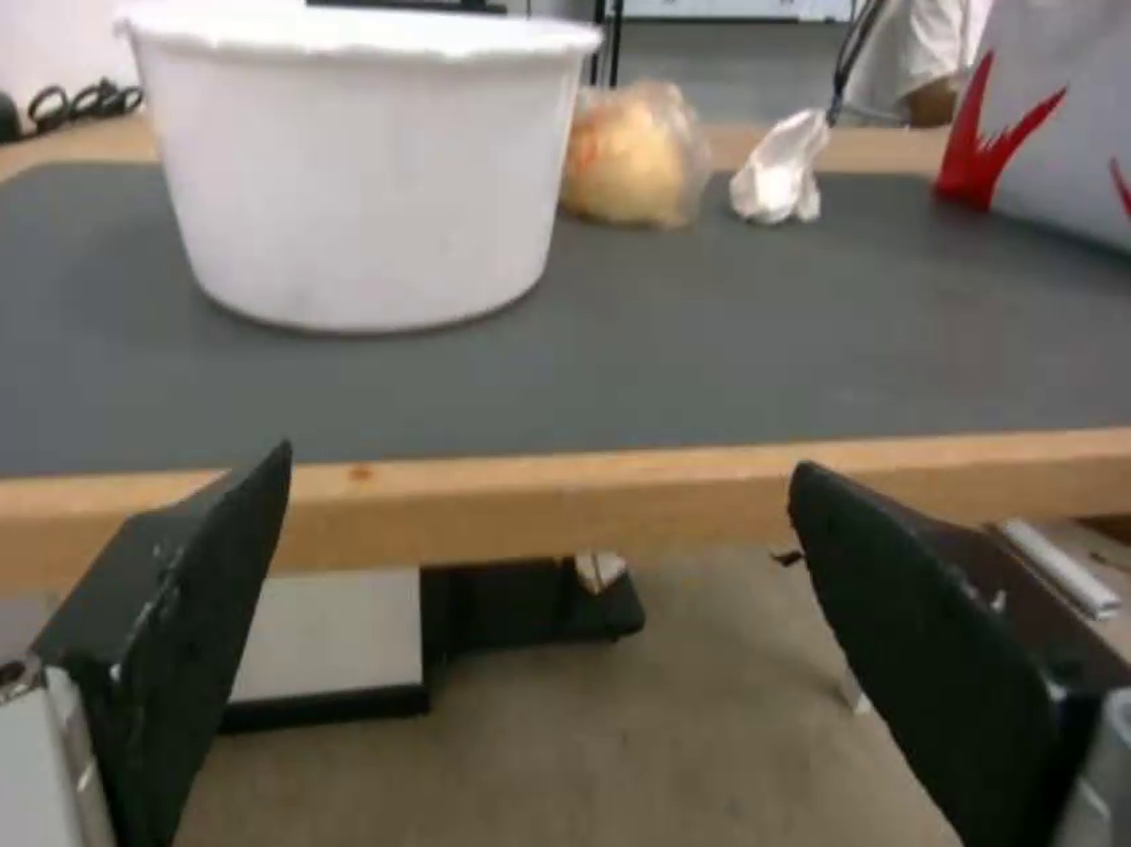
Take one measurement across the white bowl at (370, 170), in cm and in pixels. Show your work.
Actual size ≈ 18.1 cm
Edges: (161, 157), (559, 183)
Size in pixels = √((559 − 161)² + (183 − 157)²) = 399 px
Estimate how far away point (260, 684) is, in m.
1.122
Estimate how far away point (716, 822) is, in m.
1.013
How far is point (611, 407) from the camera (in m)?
0.260
